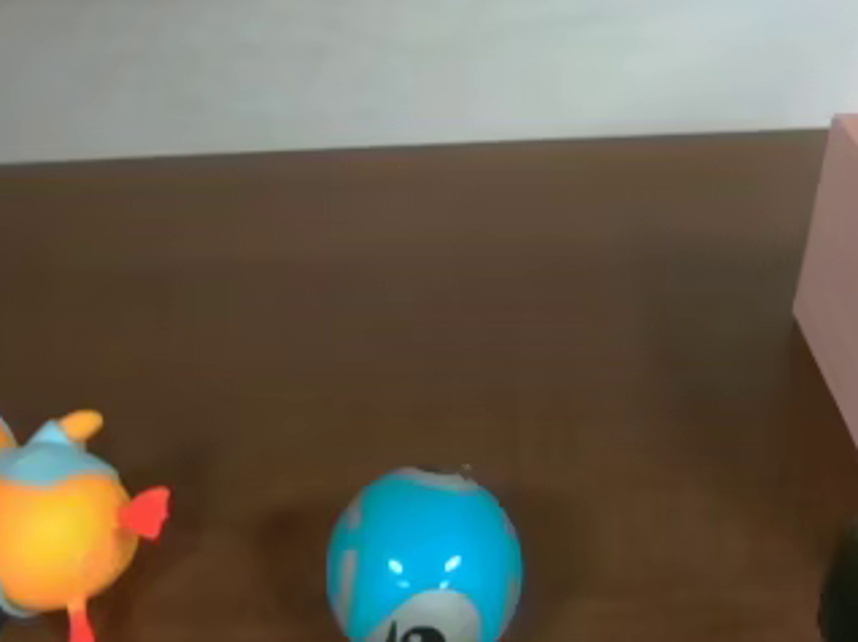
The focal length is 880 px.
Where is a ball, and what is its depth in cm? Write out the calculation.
Pixel: (422, 543)
Edge pixels: (327, 571), (522, 571)
Size in pixels = 522 - 327 = 195 px
Actual size ~ 5.6 cm
Depth = focal length * actual size / size in pixels = 880 * 5.6 / 195 = 25.3 cm
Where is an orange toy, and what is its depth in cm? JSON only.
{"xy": [39, 500], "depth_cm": 27.3}
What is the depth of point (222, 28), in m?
0.581
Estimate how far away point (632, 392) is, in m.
0.382
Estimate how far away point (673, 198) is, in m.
0.539
